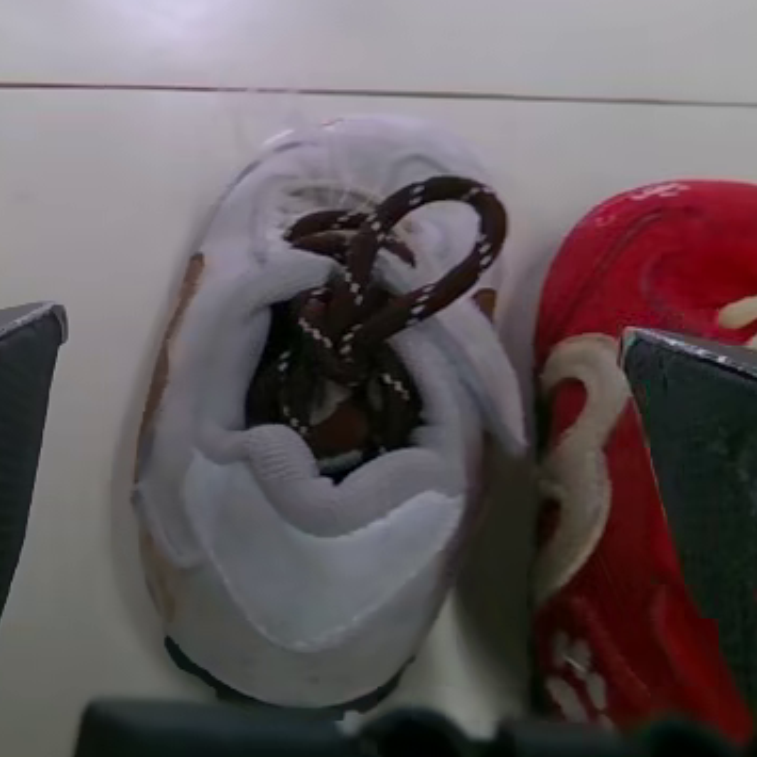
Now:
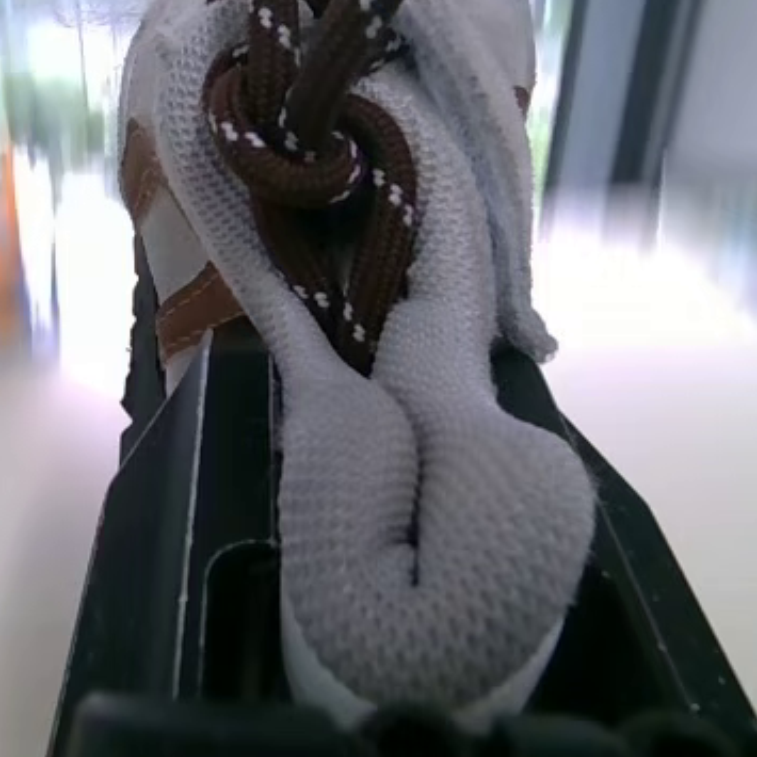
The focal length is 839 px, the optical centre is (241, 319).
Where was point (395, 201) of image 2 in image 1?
moved
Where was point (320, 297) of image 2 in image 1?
moved
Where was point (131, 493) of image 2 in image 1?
on the gripper
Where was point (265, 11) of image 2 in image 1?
moved
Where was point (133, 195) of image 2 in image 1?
on the gripper
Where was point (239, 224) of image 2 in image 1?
moved
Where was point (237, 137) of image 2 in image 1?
moved
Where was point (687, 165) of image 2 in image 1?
out of view
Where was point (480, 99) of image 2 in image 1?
moved
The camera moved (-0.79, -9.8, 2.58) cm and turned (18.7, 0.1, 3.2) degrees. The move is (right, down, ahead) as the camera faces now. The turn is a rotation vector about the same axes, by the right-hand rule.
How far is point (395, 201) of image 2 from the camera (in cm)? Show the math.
In image 1: it moved, so can't triangulate
Depth by eye ≈ 6.9 cm
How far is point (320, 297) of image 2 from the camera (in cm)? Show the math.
In image 1: it moved, so can't triangulate
Depth by eye ≈ 7.0 cm
